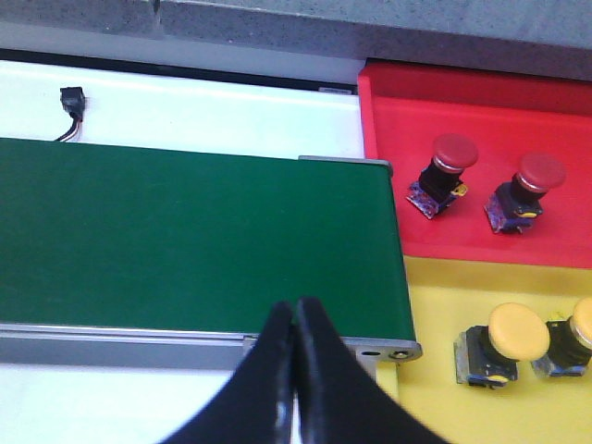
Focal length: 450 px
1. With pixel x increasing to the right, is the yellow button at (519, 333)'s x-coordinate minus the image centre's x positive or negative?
Positive.
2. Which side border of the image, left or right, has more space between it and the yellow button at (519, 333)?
Left.
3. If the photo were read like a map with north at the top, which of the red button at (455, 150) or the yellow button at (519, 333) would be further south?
The yellow button.
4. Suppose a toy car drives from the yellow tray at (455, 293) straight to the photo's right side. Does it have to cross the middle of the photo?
No.
